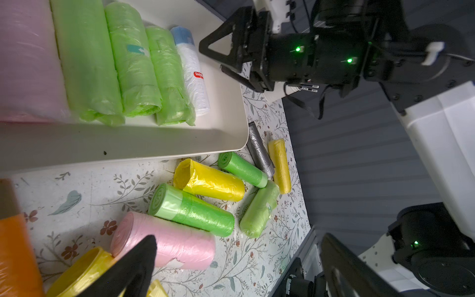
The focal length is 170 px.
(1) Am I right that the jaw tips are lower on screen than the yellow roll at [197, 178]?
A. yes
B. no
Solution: A.
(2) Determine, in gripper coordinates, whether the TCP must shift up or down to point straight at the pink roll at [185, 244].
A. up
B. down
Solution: B.
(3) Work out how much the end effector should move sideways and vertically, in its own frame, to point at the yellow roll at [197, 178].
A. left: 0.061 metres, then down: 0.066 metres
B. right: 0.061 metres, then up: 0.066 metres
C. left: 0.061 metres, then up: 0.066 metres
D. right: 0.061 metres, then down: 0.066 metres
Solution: A.
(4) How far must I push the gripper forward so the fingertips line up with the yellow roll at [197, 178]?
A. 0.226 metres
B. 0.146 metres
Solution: B.
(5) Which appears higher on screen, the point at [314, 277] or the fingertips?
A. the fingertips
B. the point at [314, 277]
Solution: A.
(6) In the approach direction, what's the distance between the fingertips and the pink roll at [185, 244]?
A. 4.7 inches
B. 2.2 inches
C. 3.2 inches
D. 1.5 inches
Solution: C.
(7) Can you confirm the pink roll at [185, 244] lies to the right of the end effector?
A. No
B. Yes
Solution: A.
